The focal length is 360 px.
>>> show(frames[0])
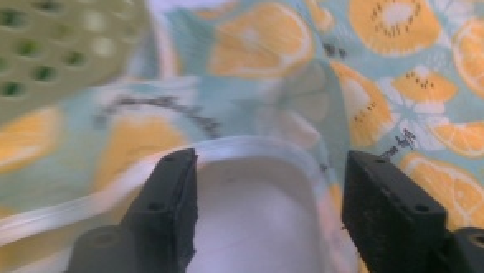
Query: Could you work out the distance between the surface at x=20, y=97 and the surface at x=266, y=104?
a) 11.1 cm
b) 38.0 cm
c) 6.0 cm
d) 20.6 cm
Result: a)
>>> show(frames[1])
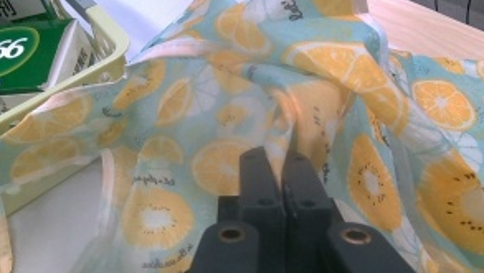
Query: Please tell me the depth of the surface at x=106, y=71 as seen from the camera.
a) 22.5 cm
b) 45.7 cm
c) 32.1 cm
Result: a)
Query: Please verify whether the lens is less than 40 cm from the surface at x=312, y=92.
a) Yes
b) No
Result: a)
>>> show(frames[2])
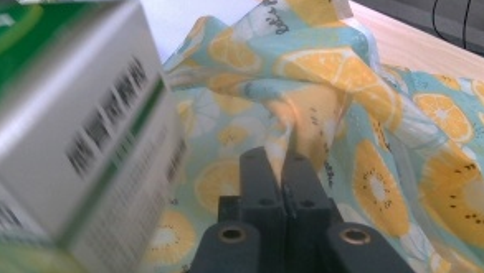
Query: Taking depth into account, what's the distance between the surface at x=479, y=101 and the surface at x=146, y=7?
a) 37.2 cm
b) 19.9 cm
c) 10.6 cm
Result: a)
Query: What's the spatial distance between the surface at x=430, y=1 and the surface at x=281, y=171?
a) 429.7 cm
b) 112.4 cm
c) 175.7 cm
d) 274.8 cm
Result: c)
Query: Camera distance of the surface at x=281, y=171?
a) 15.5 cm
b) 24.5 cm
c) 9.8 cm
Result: c)
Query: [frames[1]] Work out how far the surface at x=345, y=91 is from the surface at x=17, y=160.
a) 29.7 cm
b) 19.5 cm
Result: b)
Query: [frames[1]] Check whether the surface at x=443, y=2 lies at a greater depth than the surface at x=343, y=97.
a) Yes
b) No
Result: a)
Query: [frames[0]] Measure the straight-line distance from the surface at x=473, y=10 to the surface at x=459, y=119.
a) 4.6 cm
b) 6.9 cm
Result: b)
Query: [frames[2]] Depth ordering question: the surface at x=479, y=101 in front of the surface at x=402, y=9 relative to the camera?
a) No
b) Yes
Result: b)
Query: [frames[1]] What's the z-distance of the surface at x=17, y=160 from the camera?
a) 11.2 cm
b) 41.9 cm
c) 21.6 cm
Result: c)
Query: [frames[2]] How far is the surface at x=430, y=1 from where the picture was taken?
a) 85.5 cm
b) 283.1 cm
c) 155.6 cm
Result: c)
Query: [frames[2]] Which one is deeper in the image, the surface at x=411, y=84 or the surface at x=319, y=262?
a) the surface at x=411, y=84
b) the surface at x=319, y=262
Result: a)
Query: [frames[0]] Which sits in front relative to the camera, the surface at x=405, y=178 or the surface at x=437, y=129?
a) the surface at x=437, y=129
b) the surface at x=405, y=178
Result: b)
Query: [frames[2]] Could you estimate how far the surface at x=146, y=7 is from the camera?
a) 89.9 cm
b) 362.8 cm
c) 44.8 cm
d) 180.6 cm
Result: c)
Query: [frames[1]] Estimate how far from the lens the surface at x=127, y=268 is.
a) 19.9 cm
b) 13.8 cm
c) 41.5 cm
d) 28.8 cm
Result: a)
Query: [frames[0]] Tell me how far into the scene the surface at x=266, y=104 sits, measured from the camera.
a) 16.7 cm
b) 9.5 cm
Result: a)
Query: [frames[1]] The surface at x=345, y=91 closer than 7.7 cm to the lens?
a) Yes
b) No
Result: b)
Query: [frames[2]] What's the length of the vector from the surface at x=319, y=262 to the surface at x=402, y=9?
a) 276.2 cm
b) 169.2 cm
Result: b)
